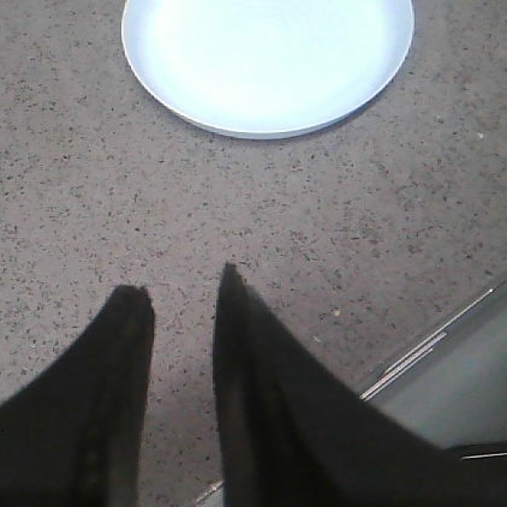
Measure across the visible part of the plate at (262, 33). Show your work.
Physical size ≈ 18.2 cm
Opposite edges: (121, 34), (411, 34)
Size in pixels = 411 − 121 = 290 px
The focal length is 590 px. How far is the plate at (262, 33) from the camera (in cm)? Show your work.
Distance from the camera = focal length × physical size ÷ size in pixels = 590 × 18.2 ÷ 290 = 37.0 cm
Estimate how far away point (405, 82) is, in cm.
35.8
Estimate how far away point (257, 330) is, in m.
0.10
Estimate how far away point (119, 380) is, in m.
0.09
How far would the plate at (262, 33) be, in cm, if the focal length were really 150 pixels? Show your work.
Distance from the camera = focal length × physical size ÷ size in pixels = 150 × 18.2 ÷ 290 = 9.4 cm
